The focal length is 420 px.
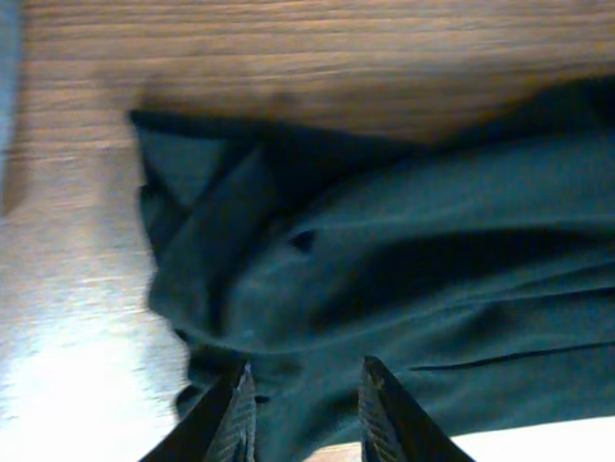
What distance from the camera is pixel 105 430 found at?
0.733 feet

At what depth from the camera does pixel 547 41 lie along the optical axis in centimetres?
17.2

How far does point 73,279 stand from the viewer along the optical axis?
18.8cm

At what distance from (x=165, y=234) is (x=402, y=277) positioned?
4.24 inches

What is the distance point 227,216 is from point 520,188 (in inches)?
5.15

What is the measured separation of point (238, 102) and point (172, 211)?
53 mm

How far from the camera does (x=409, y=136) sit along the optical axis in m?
0.181

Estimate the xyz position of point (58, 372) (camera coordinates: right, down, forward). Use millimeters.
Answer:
(-124, 71, 206)

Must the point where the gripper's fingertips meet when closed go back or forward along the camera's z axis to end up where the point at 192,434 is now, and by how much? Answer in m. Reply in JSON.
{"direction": "back", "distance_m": 0.034}

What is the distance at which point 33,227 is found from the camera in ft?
0.582

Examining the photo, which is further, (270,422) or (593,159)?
(270,422)

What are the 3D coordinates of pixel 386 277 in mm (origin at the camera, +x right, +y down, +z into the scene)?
(37, 22, 194)

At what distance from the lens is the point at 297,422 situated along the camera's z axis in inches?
8.58

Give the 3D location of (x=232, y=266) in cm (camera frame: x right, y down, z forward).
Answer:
(-3.2, 1.5, 17.6)

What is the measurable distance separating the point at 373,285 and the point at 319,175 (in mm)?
57

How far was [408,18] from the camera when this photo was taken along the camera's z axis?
0.163m

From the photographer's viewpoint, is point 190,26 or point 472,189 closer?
point 190,26

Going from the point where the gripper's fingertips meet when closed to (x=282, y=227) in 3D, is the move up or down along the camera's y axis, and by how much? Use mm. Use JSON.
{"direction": "up", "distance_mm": 35}

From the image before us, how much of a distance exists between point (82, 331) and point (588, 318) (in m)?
0.257

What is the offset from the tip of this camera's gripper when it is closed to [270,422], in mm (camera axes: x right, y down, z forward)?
(-18, 64, 117)

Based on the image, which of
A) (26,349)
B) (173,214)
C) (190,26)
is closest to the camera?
(190,26)

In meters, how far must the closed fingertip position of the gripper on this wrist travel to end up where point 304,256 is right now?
0.090

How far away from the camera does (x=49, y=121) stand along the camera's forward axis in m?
0.162

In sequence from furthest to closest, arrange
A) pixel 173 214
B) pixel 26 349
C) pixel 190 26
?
1. pixel 26 349
2. pixel 173 214
3. pixel 190 26

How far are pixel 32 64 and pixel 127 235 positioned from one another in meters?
0.074

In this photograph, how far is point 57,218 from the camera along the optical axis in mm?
177

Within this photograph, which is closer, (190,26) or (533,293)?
(190,26)
